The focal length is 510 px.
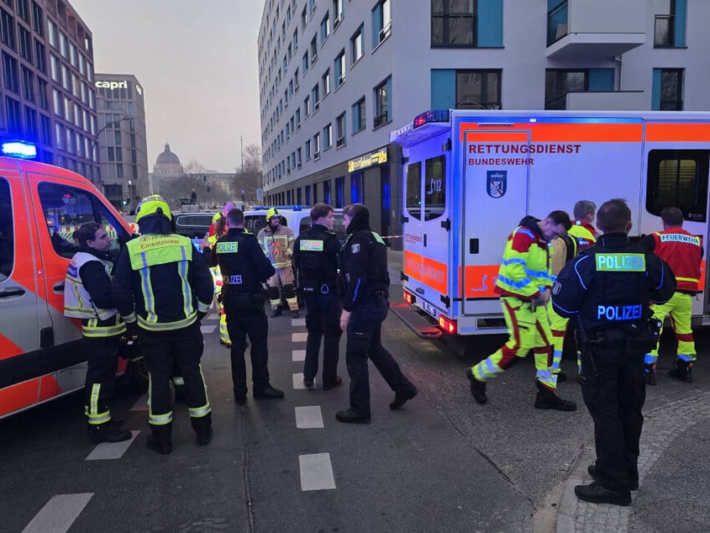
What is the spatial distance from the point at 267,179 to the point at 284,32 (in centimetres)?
2654

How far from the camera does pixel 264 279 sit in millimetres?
4875

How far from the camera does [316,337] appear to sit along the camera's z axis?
17.3 feet

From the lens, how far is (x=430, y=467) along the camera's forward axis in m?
3.67

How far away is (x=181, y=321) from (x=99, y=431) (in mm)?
1163

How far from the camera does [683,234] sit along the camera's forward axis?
5.36m

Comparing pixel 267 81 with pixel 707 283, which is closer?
pixel 707 283

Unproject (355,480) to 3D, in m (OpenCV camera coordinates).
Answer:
(0.00, 1.46, 3.49)

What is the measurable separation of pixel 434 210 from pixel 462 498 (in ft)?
11.7

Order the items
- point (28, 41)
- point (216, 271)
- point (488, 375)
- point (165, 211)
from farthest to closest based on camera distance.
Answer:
point (28, 41), point (216, 271), point (488, 375), point (165, 211)

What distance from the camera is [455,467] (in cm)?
367

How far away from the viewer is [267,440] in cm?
409

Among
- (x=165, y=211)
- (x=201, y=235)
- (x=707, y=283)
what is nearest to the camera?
(x=165, y=211)

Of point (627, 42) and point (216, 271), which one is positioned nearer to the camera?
point (216, 271)

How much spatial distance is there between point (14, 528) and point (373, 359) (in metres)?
2.83

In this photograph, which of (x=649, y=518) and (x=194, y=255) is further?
(x=194, y=255)

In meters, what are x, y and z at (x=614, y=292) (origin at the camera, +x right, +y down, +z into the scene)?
(1.53, 0.15, 3.09)

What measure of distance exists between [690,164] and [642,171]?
576 mm

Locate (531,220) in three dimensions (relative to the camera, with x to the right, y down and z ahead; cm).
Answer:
(156, -41, 460)

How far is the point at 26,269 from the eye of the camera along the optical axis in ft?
12.2

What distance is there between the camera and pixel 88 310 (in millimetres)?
3862

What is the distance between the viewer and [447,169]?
5.64 m

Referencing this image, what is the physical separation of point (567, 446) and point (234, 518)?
255 centimetres
